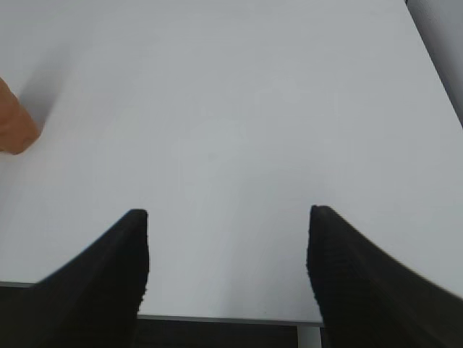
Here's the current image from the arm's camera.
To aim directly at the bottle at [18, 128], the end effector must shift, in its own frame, down.
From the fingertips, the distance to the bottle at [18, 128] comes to 16.2 in.
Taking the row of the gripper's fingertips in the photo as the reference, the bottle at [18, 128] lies above it.
